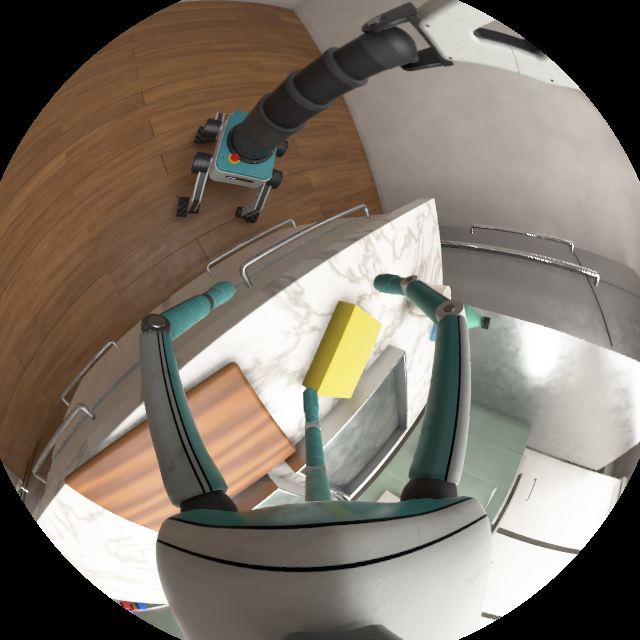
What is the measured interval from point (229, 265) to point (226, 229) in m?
0.356

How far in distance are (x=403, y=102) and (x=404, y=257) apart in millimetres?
1615

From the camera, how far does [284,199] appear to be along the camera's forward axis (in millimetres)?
1113

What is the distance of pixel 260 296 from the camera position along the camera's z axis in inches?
10.10

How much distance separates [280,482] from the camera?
305 millimetres

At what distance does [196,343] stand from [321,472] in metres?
0.193

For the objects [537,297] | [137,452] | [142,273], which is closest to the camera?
[137,452]

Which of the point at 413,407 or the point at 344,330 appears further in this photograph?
the point at 413,407

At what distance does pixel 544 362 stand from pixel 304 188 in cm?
154.5

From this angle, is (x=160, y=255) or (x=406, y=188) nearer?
(x=160, y=255)

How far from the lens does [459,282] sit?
0.729 m

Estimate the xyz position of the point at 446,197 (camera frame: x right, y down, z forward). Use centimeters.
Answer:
(97.8, -94.8, 122.5)

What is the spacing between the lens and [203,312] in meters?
0.108

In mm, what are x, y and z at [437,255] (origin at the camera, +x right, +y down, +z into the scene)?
(366, -201, 563)

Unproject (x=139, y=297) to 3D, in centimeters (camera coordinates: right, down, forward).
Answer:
(-86.0, -10.7, 73.7)

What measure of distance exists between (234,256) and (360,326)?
0.805m

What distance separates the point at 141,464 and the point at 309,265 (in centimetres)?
35.1

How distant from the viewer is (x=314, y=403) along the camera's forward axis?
0.187m

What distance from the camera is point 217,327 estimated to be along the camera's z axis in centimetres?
22.9

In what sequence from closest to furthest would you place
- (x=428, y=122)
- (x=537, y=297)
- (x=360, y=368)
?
1. (x=360, y=368)
2. (x=537, y=297)
3. (x=428, y=122)

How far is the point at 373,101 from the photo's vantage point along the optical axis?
99.1 centimetres

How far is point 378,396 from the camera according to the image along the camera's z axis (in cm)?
48.3

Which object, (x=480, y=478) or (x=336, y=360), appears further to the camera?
(x=480, y=478)
